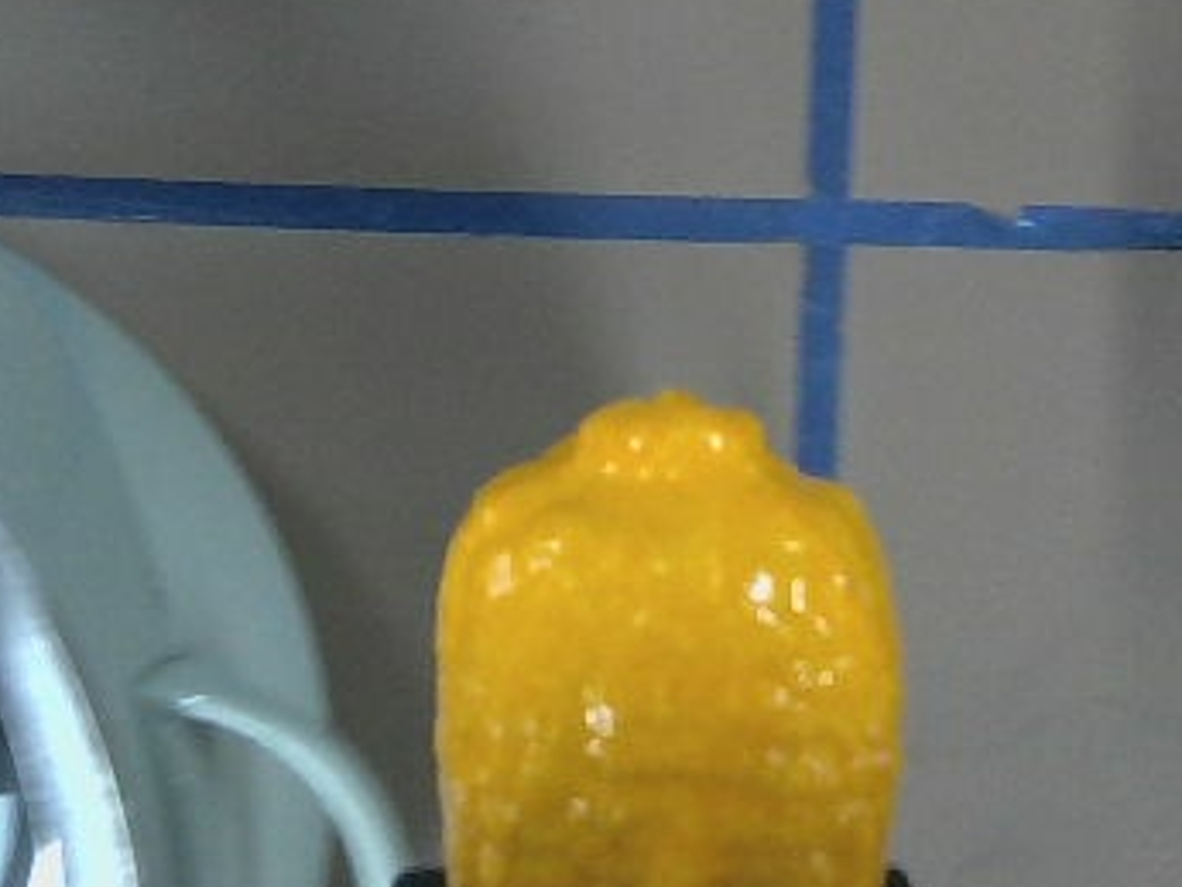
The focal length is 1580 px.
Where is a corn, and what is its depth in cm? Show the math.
Position in the image: (673, 696)
Opposite edges: (443, 803), (892, 803)
Apparent span = 892 - 443 = 449 px
Real span ≈ 4.0 cm
Depth = focal length · real span / apparent span = 1580 · 4.0 / 449 = 14.1 cm
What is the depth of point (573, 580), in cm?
13.9
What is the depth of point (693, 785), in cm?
13.5
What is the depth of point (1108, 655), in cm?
34.4
